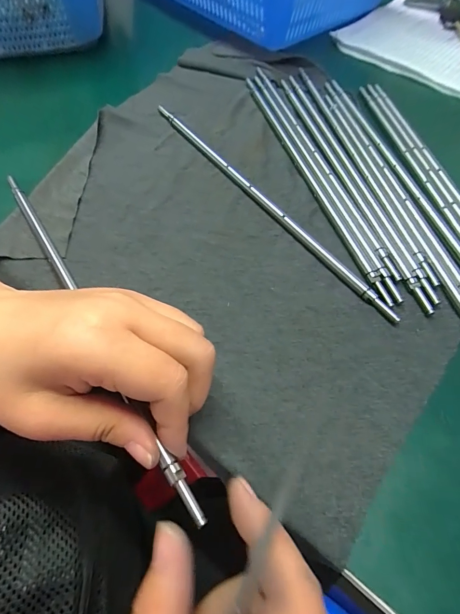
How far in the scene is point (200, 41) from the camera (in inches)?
16.85

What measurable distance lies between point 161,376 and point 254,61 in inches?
15.18

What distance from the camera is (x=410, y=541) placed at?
162 mm

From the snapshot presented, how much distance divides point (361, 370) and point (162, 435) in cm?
12.2

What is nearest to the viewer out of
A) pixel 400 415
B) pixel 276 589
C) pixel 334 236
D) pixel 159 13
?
pixel 276 589

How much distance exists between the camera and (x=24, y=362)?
0.131 m

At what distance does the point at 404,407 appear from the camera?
193mm

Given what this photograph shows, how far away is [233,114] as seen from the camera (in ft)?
1.095

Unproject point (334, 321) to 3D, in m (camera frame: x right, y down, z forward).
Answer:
(0.067, 0.009, 0.221)

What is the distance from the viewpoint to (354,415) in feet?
0.626

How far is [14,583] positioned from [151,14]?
0.632 m

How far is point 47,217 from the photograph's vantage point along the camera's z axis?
253 millimetres

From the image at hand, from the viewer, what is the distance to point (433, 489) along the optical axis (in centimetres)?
17.4

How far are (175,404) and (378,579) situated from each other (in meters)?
0.122

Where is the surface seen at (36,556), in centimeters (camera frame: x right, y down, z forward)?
(-12.0, 15.5, 21.3)

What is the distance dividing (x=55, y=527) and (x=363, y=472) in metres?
0.199

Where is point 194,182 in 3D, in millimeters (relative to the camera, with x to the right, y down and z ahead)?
(-30, -103, 284)

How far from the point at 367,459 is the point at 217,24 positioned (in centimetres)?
49.6

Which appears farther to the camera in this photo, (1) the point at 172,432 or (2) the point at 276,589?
(1) the point at 172,432

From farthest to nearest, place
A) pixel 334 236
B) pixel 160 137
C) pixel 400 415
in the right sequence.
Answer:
pixel 160 137 → pixel 334 236 → pixel 400 415

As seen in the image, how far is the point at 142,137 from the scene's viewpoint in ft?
1.004

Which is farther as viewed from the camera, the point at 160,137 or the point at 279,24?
the point at 279,24

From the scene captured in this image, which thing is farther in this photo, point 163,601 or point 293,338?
point 293,338
